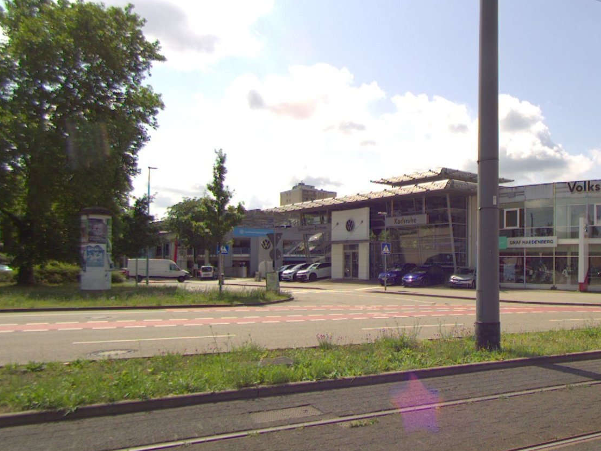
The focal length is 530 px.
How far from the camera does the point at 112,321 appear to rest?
14671mm

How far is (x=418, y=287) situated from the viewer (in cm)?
3304

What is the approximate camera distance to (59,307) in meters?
19.8

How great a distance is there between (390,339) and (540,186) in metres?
32.1

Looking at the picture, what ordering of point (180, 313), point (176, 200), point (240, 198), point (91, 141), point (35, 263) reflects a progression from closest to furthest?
point (180, 313) → point (240, 198) → point (91, 141) → point (35, 263) → point (176, 200)

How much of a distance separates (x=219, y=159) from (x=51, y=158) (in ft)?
38.0

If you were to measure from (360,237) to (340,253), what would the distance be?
5291 millimetres

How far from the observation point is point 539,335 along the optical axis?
9.21 meters

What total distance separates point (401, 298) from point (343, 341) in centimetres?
1510

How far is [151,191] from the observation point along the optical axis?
118 feet

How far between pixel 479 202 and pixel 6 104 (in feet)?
116

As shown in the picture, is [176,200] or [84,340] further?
[176,200]

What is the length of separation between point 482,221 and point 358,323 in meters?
5.28

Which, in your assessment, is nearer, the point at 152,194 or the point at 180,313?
the point at 180,313

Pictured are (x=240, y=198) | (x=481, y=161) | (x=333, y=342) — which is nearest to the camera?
(x=481, y=161)

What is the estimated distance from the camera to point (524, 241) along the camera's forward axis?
36.6 metres

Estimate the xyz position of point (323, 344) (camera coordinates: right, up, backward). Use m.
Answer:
(0.39, -1.91, -8.83)

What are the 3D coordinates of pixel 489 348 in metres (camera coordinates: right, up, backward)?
(2.87, -1.79, -7.67)

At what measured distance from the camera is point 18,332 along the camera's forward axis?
12.6 m

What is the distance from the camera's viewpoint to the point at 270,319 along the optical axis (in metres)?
14.5

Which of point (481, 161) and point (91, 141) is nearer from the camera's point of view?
point (481, 161)

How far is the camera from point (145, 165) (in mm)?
41818

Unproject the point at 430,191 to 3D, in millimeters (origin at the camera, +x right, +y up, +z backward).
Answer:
(10367, 2605, -41195)
